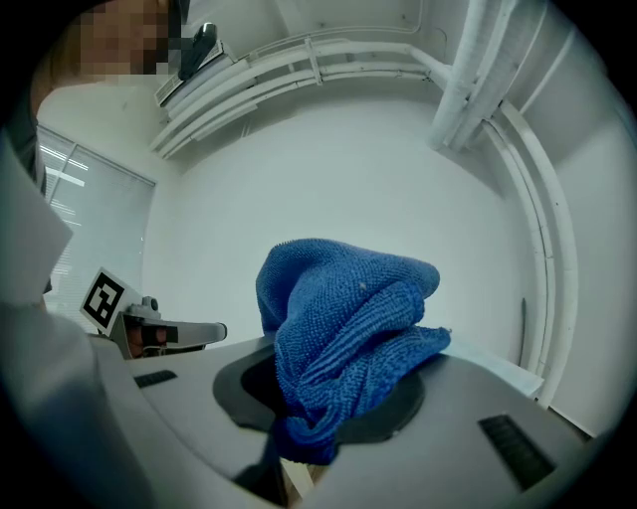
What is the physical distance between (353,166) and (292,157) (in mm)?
491

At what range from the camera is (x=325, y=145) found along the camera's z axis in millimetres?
1001

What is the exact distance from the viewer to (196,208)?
123.1 cm

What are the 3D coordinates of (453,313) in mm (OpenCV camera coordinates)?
(773, 350, 668)

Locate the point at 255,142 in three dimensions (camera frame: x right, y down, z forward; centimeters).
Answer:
(-62.1, -106.5, 118.1)

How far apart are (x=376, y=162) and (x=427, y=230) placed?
1.829ft

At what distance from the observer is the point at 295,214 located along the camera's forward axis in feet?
3.18

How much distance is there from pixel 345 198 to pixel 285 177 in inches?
19.33

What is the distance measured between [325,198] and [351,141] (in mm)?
522

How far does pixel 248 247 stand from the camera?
1.01 m

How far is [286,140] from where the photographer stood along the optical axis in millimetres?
1095

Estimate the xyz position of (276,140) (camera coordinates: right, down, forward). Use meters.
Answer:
(-0.390, -1.005, 1.122)

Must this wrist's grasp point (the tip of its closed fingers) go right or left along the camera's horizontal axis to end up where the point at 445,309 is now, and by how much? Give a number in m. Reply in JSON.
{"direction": "right", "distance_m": 0.726}

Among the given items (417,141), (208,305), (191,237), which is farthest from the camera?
(191,237)

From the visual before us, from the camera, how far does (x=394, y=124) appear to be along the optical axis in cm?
90.5

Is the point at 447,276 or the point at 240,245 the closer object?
the point at 447,276

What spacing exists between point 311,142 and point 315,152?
0.12 metres

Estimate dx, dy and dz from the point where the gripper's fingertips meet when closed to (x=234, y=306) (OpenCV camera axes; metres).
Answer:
(-0.614, 0.333, 0.863)

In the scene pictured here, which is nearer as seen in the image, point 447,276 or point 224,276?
point 447,276

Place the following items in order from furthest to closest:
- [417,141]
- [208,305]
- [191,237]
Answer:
[191,237] > [208,305] > [417,141]

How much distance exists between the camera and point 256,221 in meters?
1.03

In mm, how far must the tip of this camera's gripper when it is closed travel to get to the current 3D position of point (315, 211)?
896

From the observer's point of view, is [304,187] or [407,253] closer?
[407,253]

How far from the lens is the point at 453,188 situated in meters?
0.76

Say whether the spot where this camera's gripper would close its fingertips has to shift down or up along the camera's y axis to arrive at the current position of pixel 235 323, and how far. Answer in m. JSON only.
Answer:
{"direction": "down", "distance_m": 0.457}

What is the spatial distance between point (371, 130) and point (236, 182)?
3.927ft

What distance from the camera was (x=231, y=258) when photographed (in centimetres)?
102.9
